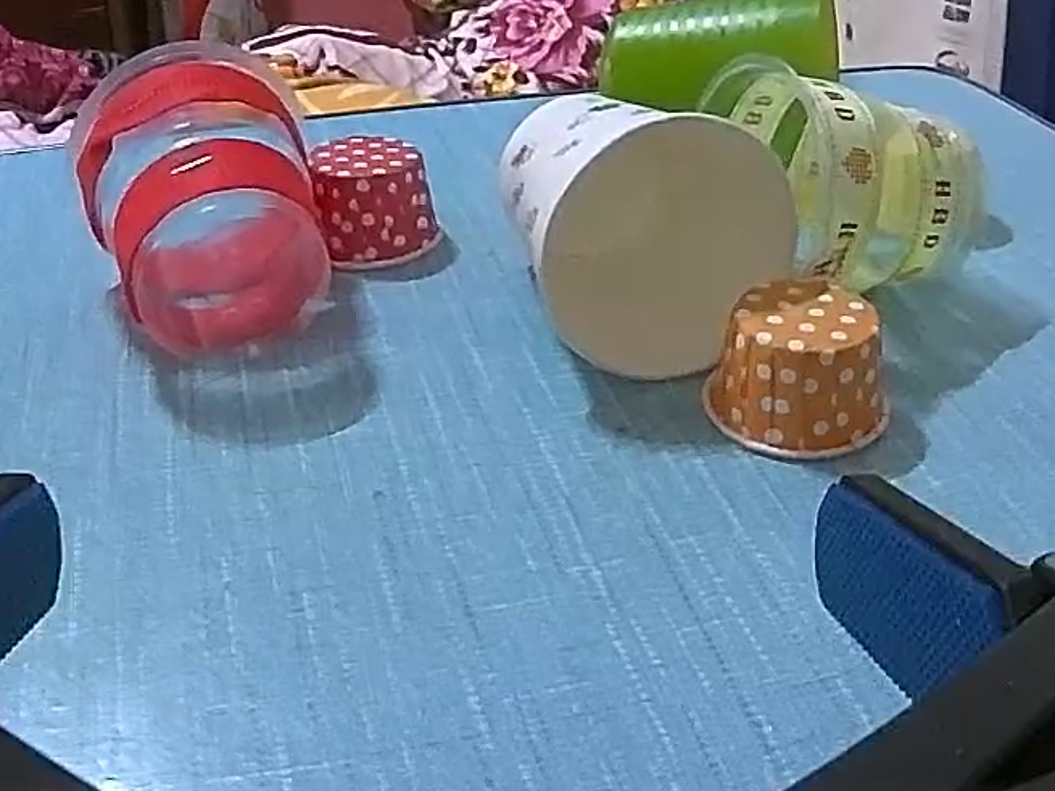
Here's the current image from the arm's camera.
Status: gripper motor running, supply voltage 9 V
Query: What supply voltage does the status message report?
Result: 9 V
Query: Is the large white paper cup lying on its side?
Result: Yes, the white paper cup is lying on its side.
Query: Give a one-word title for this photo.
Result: Cups
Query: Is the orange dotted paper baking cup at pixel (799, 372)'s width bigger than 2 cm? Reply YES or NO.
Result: YES.
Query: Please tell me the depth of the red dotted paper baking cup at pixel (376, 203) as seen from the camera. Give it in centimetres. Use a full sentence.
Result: From where the picture was taken, the red dotted paper baking cup at pixel (376, 203) is about 37.6 cm away.
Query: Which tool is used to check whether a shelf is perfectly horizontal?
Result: A spirit level
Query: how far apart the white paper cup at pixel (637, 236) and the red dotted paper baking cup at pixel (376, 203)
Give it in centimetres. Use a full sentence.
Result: The estimated distance from the red dotted paper baking cup at pixel (376, 203) to the white paper cup at pixel (637, 236) is 10.5 cm.
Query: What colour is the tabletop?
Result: Light blue
